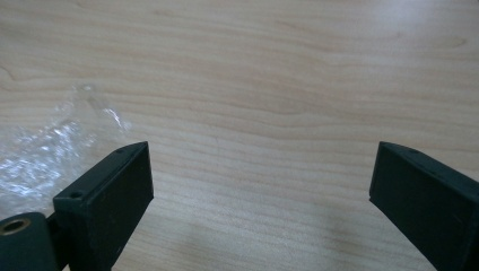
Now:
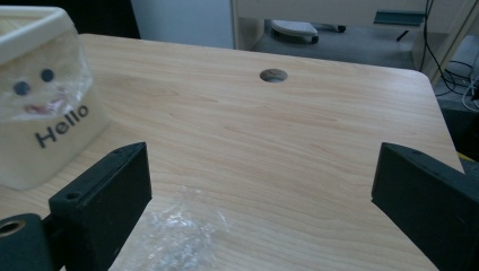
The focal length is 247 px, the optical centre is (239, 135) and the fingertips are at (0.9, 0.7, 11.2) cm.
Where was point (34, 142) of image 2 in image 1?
out of view
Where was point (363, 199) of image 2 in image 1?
[348, 83]
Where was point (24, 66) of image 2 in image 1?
out of view
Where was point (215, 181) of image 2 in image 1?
[130, 80]
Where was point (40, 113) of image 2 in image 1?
out of view
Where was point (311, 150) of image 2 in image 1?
[275, 29]
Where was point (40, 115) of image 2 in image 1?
out of view
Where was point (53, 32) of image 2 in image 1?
out of view
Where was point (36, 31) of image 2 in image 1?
out of view
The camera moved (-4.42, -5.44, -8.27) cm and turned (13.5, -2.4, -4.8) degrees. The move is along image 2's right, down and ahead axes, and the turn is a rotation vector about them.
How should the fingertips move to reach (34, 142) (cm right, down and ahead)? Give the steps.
Same point in image 1: out of view, so can't triangulate
Estimated depth ~ 25.9 cm
Right of the camera ~ -21.8 cm
Down from the camera ~ 0.8 cm
Offset = (right, down, depth) - fingertips = (-21.8, 0.8, 25.9) - (0.9, 0.7, 11.2) = (-22.7, 0.1, 14.7) cm
If I closed now, would that point be between the fingertips? no
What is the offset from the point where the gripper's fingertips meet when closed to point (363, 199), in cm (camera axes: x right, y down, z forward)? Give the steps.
Same point in image 1: (348, 83)
Lens distortion: small
Without the rotation = (348, 83) rotated by (-13.5, 2.4, 4.8) degrees = (360, 151)
Shift in y = 151 - 199 = -48 px
Pixels from centre = 151 - 135 = 16 px
Depth = (focal length * move down - pixels from centre * move ahead) / shift = (247 * (-5.44) - 16 * (-8.27)) / (-48) = (-1343.68 - (-132.32)) / (-48) = -1211.36 / (-48) = 25.2 cm
Right of the camera ~ 12.8 cm
Down from the camera ~ 6.6 cm
Offset = (right, down, depth) - fingertips = (12.8, 6.6, 25.2) - (0.9, 0.7, 11.2) = (11.9, 5.9, 14.0) cm
If I closed now, would that point be between the fingertips? no
